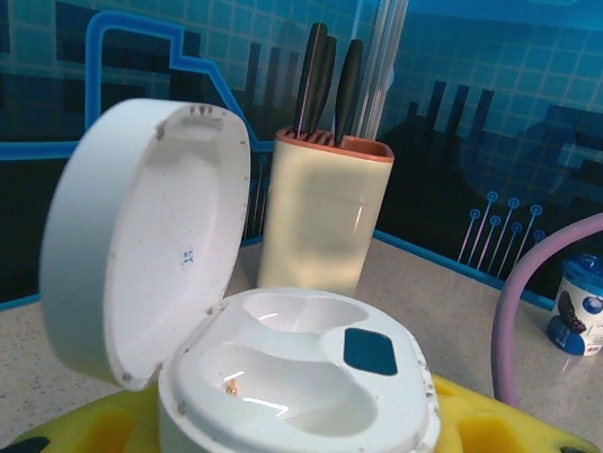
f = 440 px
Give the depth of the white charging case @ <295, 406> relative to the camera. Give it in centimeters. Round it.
5

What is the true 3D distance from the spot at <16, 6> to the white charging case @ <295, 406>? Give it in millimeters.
471

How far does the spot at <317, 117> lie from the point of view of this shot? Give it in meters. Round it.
0.53

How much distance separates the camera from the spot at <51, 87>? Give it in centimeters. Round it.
43

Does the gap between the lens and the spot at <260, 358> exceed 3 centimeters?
yes

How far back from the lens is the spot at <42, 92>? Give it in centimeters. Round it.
43

